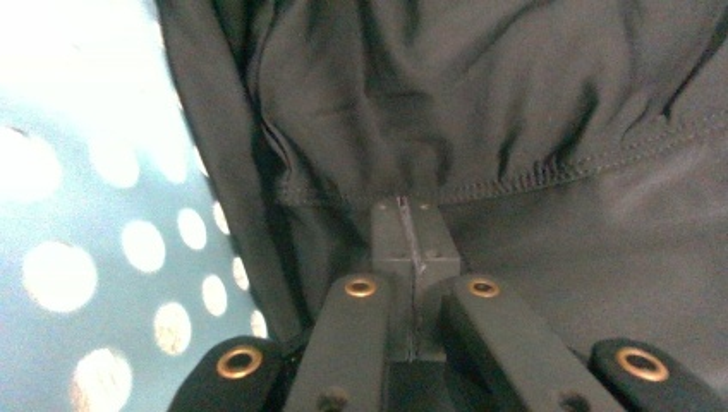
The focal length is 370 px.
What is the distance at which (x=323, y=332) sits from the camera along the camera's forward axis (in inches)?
2.43

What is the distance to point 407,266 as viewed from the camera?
0.082 m

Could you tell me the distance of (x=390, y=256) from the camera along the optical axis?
0.082 metres

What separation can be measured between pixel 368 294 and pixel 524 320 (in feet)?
0.092

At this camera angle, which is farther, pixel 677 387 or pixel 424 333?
pixel 424 333

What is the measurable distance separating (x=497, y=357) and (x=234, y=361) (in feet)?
0.134

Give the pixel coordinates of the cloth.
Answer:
[481, 103]

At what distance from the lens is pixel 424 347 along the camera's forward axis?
86 mm

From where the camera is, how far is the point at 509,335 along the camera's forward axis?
0.199 ft

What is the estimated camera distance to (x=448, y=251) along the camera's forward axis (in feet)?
0.272

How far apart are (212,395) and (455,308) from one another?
0.044 metres

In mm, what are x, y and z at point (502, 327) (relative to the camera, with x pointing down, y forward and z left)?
(20, 63, -23)

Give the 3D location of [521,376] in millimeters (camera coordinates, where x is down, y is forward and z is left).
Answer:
(24, 53, -22)

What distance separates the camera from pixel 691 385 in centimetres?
5.2

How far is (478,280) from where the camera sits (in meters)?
0.075

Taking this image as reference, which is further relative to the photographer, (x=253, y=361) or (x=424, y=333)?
(x=424, y=333)
